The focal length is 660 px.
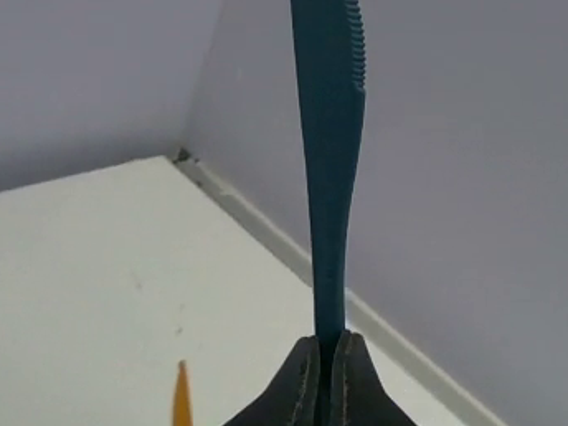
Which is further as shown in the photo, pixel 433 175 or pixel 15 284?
pixel 433 175

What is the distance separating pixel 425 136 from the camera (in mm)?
528

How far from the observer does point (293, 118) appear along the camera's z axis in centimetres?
61.2

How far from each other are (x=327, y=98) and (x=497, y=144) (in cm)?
38.8

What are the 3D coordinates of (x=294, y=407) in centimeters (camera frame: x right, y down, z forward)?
(0.2, 3.0, 9.8)

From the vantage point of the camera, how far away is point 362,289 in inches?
24.03

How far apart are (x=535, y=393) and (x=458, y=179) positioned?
0.634 ft

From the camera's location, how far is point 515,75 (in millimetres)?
465

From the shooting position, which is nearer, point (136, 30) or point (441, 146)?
point (441, 146)

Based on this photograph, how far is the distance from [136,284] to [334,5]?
0.41 meters

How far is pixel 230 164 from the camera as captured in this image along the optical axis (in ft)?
2.22

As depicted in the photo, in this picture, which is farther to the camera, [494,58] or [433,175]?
[433,175]

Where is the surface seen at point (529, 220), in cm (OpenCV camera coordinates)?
(19.0, 0.5, 49.0)

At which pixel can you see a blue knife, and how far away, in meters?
(327,113), 0.135 meters

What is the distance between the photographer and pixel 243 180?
67.0 centimetres

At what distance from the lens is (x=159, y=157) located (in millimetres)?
653

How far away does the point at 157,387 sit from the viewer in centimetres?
43.8

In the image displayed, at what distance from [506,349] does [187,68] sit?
1.305ft
